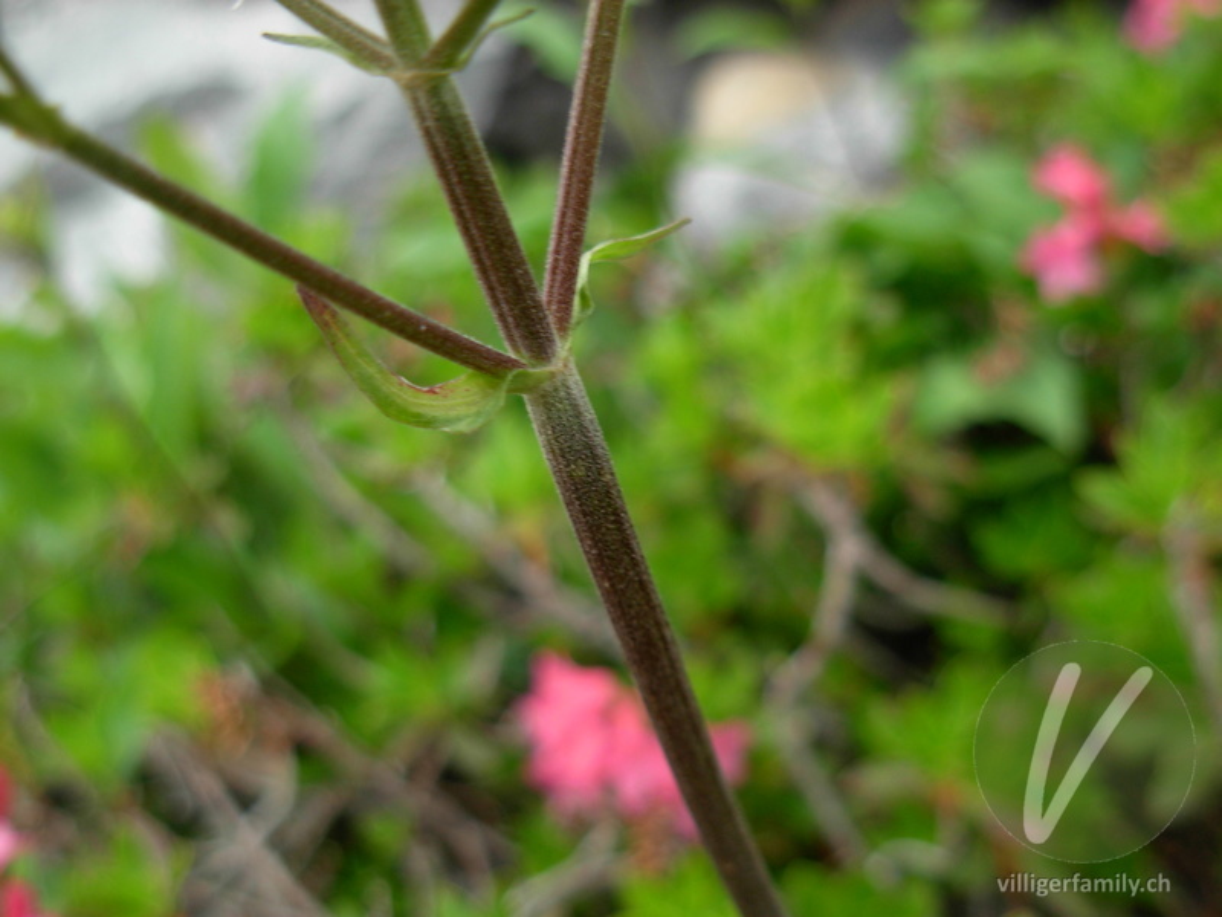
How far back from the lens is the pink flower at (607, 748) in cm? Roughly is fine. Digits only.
36
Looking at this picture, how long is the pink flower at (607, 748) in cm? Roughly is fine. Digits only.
5
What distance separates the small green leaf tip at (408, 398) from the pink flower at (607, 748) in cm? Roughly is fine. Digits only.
18
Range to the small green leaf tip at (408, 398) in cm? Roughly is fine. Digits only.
20
